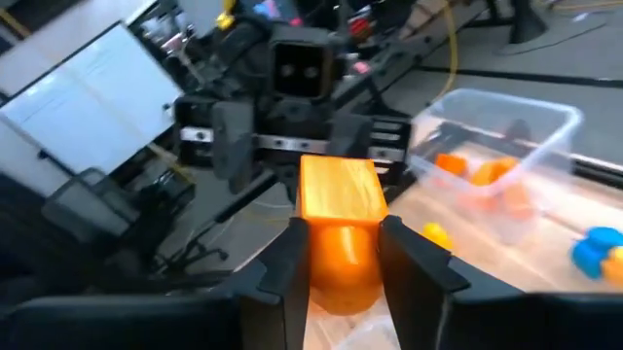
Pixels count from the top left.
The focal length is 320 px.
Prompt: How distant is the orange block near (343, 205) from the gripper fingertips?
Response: 0.4 inches

